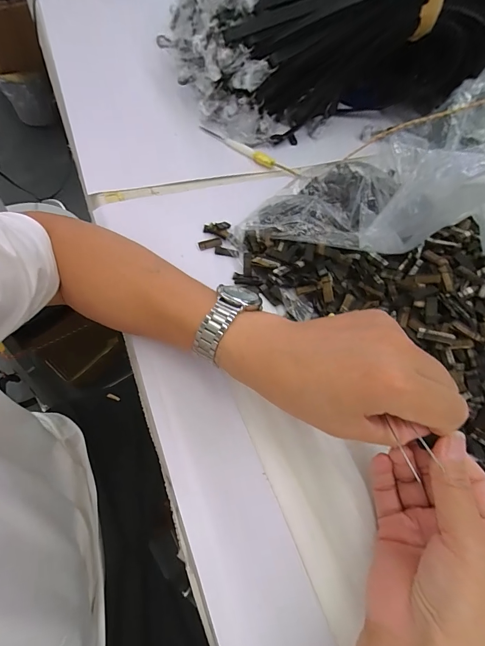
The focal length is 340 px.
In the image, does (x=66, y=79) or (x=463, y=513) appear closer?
(x=463, y=513)

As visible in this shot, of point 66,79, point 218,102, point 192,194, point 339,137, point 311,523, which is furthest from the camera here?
point 66,79

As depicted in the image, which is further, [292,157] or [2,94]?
[2,94]

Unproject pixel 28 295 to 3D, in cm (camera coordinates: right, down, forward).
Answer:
(-17.9, -2.1, 26.5)

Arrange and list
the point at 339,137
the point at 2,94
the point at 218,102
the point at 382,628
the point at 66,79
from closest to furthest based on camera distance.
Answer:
the point at 382,628, the point at 218,102, the point at 339,137, the point at 66,79, the point at 2,94

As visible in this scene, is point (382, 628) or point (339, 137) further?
point (339, 137)

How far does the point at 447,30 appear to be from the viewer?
519mm

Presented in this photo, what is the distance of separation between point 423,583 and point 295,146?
549 millimetres

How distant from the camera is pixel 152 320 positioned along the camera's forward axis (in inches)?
11.48

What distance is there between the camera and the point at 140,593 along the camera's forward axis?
0.477 metres

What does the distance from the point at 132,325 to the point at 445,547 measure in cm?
27.9

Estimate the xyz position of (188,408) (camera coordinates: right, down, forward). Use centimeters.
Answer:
(-5.3, 8.3, 30.6)

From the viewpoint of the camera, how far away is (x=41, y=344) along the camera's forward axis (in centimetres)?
72.0

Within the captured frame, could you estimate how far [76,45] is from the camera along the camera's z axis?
0.902 m

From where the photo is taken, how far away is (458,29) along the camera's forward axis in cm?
52.1

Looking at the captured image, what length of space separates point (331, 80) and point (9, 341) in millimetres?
734

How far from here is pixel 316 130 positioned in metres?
0.562

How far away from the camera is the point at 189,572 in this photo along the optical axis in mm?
289

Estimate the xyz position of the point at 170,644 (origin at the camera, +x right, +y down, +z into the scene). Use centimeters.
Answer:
(-10.4, 46.3, 43.1)

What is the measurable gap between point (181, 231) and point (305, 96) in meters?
0.271

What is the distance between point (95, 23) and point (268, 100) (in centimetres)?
64.7

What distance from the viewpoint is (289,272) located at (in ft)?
1.271

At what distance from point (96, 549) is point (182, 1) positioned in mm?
793
